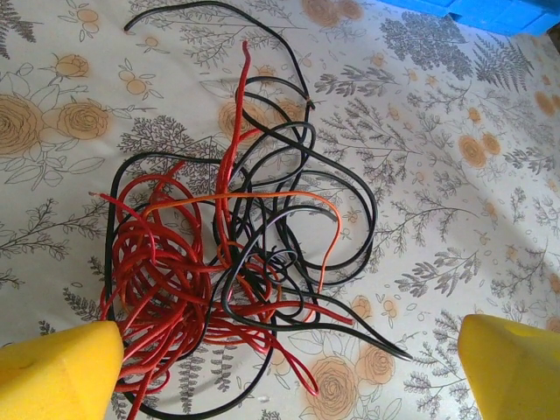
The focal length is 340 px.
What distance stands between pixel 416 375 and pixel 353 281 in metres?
0.082

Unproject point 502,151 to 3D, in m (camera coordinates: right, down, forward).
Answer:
(0.256, -0.069, 0.394)

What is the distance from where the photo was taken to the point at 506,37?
19.67 inches

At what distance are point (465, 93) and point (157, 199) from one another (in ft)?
1.230

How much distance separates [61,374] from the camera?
7.1cm

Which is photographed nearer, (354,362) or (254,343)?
(254,343)

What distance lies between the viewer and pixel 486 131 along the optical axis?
1.293ft

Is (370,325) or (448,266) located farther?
(448,266)

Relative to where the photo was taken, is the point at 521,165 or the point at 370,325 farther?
the point at 521,165

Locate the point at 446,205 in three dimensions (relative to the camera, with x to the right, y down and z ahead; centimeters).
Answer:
(15.6, -0.5, 32.3)

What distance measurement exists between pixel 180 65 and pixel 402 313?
9.90 inches

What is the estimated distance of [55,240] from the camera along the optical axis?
18.3cm

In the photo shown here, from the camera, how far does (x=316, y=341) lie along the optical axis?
0.225 metres

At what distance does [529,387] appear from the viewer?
0.068 metres

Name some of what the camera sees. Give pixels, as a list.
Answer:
- cables (236, 280)

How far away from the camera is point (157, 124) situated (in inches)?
9.00

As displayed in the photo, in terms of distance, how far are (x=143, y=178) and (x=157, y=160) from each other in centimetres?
2.1

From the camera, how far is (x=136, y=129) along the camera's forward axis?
22.2 centimetres
